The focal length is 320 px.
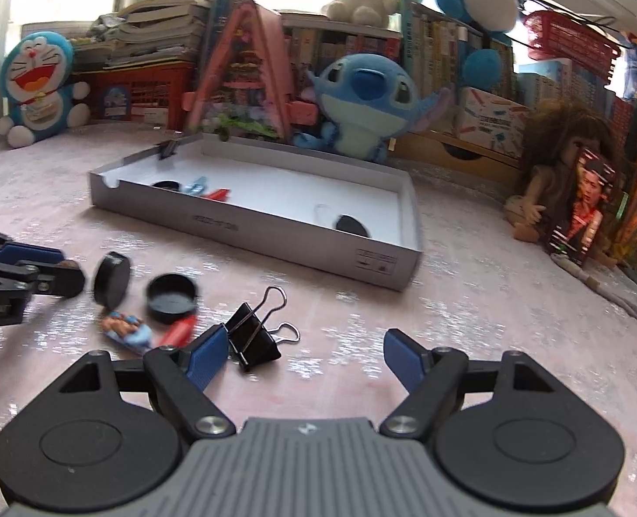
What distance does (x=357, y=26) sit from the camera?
0.448m

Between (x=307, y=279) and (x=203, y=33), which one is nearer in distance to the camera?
(x=307, y=279)

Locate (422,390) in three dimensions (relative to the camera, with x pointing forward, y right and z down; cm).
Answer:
(7.1, 2.5, 3.2)

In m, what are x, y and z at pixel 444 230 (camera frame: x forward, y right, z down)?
(0.351, 0.143, -0.032)

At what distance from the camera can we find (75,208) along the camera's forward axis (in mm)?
251

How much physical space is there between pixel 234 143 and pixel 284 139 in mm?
72

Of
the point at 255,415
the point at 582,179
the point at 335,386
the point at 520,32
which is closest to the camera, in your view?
the point at 255,415

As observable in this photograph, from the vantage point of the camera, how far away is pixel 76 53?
0.439 metres

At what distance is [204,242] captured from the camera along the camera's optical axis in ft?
0.797

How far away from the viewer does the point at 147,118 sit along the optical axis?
54.1 cm

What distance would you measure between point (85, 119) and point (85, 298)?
1.903 ft

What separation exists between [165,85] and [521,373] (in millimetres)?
659

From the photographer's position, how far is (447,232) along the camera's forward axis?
0.346m

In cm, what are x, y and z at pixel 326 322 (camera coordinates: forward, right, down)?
(19.7, 0.5, 3.9)

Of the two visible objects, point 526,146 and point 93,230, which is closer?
point 93,230

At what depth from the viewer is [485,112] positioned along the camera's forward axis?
0.458 m

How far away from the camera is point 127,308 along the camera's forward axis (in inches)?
6.70

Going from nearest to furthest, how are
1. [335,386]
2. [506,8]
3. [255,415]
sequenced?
[255,415], [335,386], [506,8]

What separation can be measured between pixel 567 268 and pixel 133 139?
2.284 feet

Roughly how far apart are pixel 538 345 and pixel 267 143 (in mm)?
398

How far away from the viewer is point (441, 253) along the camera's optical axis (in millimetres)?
302

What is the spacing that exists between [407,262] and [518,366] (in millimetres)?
145

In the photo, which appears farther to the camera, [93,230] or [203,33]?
[203,33]
